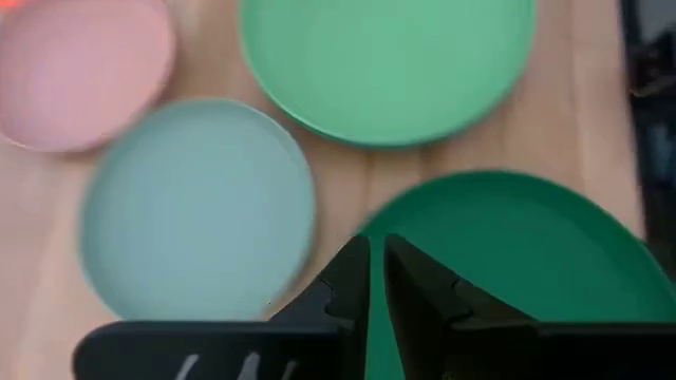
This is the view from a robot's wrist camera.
i need the depth for the spot at pixel (219, 172)
No need to be exact. -> It's about 0.32m away.
i need the depth for the spot at pixel (613, 236)
No need to be exact. -> It's about 0.26m away.
i need the depth for the spot at pixel (556, 127)
No need to be exact. -> It's about 0.31m away.
i need the depth for the spot at pixel (431, 279)
No need to be exact. -> It's about 0.07m away.
i need the depth for the spot at pixel (19, 228)
No need to be exact. -> It's about 0.32m away.
i need the depth for the spot at pixel (385, 204)
No need to be exact. -> It's about 0.30m away.
please estimate depth for the spot at pixel (425, 213)
No need to be exact. -> Approximately 0.28m.
